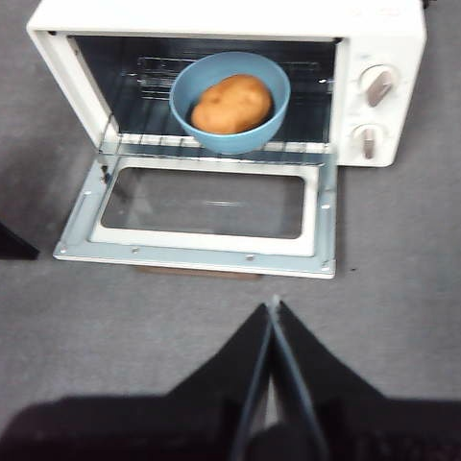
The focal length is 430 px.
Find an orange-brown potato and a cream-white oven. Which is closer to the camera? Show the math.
Orange-brown potato: at (231, 105), depth ≈ 42.4 cm
Cream-white oven: at (383, 39), depth ≈ 36.9 cm
Depths: 36.9 < 42.4
Closer to the camera: cream-white oven
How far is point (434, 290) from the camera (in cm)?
46.1
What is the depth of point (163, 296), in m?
0.47
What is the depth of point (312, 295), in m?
0.47
